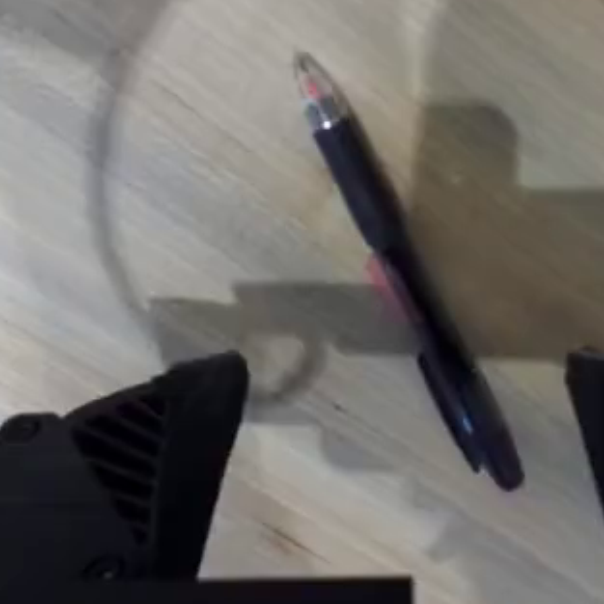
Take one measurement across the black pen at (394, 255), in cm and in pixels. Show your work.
Actual size ≈ 14.3 cm
Edges: (298, 54), (507, 489)
Apparent size = sqrt((507 - 298)^2 + (489 - 54)^2) = 483 px
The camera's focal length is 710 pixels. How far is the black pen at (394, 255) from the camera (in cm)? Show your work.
Distance = focal length * actual size / apparent size = 710 * 14.3 / 483 = 21.0 cm
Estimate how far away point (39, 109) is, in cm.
18.6
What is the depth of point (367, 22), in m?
0.169
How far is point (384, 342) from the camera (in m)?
0.214
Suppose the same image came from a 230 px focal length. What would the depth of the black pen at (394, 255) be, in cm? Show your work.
Distance = focal length * actual size / apparent size = 230 * 14.3 / 483 = 6.8 cm
